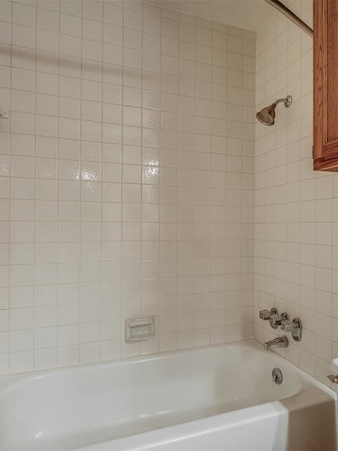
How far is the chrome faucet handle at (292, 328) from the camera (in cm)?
151.5
